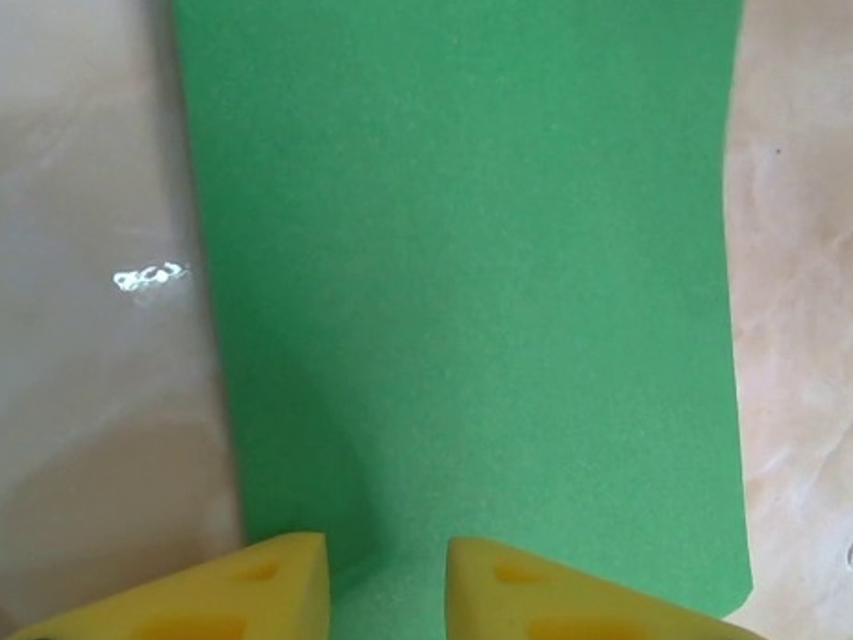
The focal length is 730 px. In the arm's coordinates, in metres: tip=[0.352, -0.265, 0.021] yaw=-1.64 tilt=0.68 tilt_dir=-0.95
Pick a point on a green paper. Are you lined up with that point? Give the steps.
Green paper: pixel (459, 58)
Going straight down, the gripper lands at: (367, 557)
Gap right in the picture ≈ 0.012 m
Gap up in the picture ≈ 0.068 m
Picture right, in the arm's axes = (cos(yaw), sin(yaw)) = (cos(-1.64), sin(-1.64)) = (-0.069, -0.998)
Picture up, in the arm's axes = (-sin(yaw), cos(yaw)) = (0.998, -0.069)
Move = gap right * picture right + gap up * picture up = 0.012 * (-0.069, -0.998) + 0.068 * (0.998, -0.069) = (0.067, -0.017) m
Target = tip + move = (0.352, -0.265) + (0.067, -0.017) = (0.419, -0.282) m
Length of the move = sqrt(0.067^2 + (-0.017)^2) = 0.069 m
Lined up (within 0.02 m)? 0.069 >= 0.02, so no
